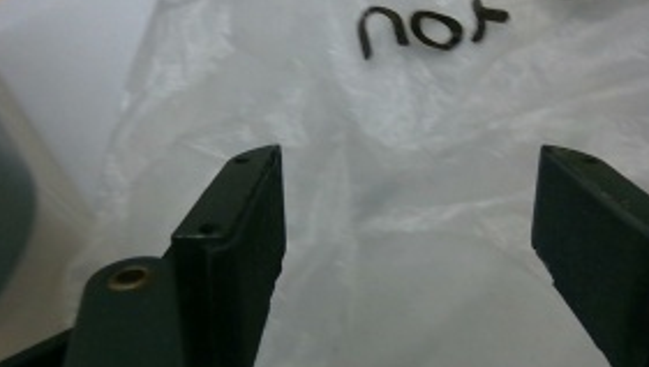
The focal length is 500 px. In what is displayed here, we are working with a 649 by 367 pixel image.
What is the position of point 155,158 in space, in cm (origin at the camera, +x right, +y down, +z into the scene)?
(-7.5, -1.2, 23.4)

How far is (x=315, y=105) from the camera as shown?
0.229 meters

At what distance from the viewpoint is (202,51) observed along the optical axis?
0.265 m

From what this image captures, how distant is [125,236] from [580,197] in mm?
183

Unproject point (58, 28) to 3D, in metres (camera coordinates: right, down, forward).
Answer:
(-0.156, -0.092, 0.305)

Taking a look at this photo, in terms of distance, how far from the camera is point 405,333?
0.170 m

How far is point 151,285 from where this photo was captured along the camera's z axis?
0.067 metres

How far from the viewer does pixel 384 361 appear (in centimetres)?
16.8

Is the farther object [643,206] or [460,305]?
[460,305]

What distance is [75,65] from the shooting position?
28.2 cm

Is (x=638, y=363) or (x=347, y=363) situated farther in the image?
(x=347, y=363)

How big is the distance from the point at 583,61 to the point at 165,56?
0.680ft

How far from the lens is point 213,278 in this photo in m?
0.071

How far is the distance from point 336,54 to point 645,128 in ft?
0.459

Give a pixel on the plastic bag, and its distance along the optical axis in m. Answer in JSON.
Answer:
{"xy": [481, 158], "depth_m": 0.196}

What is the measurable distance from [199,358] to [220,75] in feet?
0.646

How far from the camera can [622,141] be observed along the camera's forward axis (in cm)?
18.6

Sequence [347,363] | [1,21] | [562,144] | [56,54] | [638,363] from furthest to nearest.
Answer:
[1,21], [56,54], [562,144], [347,363], [638,363]
